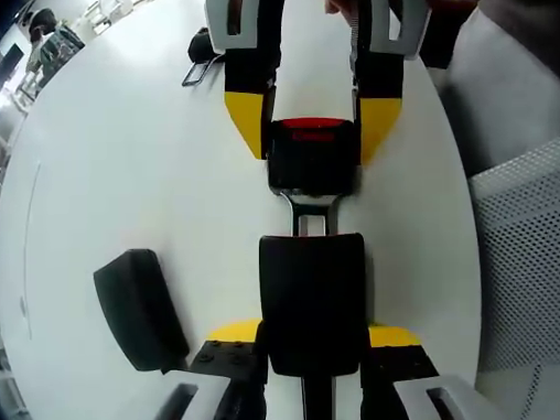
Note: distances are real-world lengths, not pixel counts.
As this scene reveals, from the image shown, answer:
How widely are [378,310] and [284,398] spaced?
0.276 ft

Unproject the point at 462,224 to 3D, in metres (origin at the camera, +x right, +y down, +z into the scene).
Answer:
(0.121, 0.010, 0.121)

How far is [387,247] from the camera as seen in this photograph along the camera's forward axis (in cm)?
12.7

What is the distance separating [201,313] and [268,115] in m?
0.13

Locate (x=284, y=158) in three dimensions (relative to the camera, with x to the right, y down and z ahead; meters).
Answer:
(0.002, -0.029, 0.129)

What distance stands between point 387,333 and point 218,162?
14.4cm

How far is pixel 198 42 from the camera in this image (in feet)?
0.57

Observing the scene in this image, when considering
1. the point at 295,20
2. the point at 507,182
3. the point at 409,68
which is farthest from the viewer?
the point at 295,20

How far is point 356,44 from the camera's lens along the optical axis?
3.31 inches

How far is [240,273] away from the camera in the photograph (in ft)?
0.45

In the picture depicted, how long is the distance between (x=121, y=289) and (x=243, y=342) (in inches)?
3.60

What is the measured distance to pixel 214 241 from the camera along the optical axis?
5.70 inches

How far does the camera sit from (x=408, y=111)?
0.480 feet

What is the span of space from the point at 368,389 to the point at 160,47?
0.37m

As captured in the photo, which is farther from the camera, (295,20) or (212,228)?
(295,20)

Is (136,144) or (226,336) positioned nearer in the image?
(226,336)

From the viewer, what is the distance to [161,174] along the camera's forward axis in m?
0.16

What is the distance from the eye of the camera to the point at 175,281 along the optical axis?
0.14 meters

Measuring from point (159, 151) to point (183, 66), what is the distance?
0.337ft

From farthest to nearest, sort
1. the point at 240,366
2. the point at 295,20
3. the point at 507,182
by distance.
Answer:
1. the point at 295,20
2. the point at 507,182
3. the point at 240,366

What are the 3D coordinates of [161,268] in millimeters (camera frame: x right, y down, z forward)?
(-85, 40, 146)

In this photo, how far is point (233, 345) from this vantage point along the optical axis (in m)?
0.08
